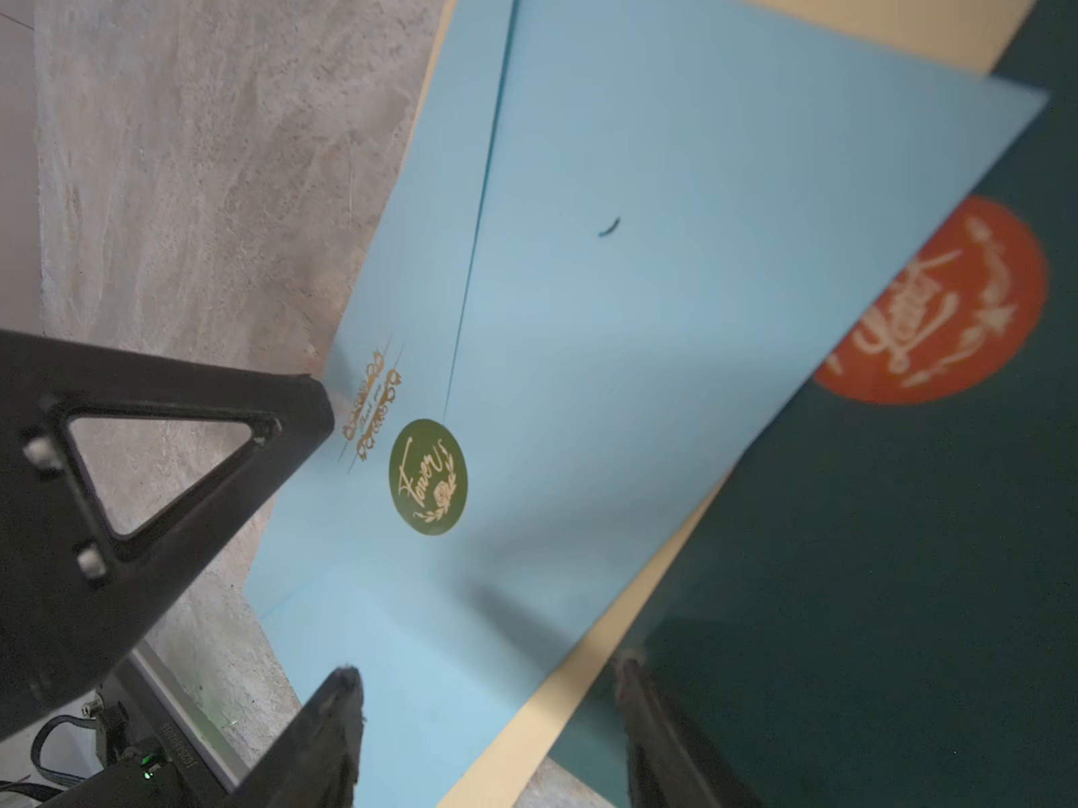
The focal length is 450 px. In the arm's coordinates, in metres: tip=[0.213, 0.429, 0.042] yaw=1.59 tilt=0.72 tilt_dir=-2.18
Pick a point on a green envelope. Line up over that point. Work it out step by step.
Green envelope: pixel (909, 594)
Going straight down, the gripper lands at: (547, 635)
Error right in the picture ≈ 0.068 m
Error up in the picture ≈ 0.026 m
Picture right, in the arm's axes = (cos(yaw), sin(yaw)) = (cos(1.59), sin(1.59)) = (-0.019, 1.000)
Picture up, in the arm's axes = (-sin(yaw), cos(yaw)) = (-1.000, -0.019)
Move = error right × picture right + error up × picture up = 0.068 × (-0.019, 1.000) + 0.026 × (-1.000, -0.019) = (-0.027, 0.068) m
Goal = tip + move = (0.213, 0.429) + (-0.027, 0.068) = (0.186, 0.497) m
Length of the move = √((-0.027)² + 0.068²) = 0.073 m
Lined up to begin with (within 0.02 m)? 0.073 ≥ 0.02, so no
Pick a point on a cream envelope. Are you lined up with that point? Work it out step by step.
Cream envelope: pixel (531, 728)
Going straight down, the gripper lands at: (547, 635)
Error right in the picture ≈ -0.004 m
Error up in the picture ≈ -0.026 m
Picture right, in the arm's axes = (cos(yaw), sin(yaw)) = (cos(1.59), sin(1.59)) = (-0.019, 1.000)
Picture up, in the arm's axes = (-sin(yaw), cos(yaw)) = (-1.000, -0.019)
Move = error right × picture right + error up × picture up = -0.004 × (-0.019, 1.000) + (-0.026) × (-1.000, -0.019) = (0.026, -0.004) m
Goal = tip + move = (0.213, 0.429) + (0.026, -0.004) = (0.239, 0.425) m
Length of the move = √(0.026² + (-0.004)²) = 0.026 m
Lined up (within 0.02 m)? 0.026 ≥ 0.02, so no
